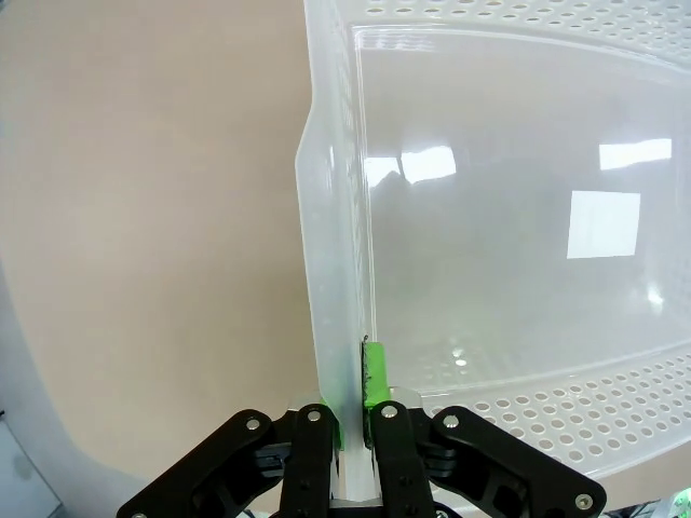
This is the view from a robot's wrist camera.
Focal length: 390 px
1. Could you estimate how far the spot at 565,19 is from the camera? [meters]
That's 0.15 meters.
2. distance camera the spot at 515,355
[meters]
Its depth is about 0.22 meters.
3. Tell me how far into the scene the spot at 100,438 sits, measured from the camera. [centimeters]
Approximately 38 centimeters.
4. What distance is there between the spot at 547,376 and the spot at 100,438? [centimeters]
Straight line: 48 centimeters.
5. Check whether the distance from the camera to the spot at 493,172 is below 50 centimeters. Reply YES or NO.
YES
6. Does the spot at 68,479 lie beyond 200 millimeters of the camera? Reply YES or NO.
YES
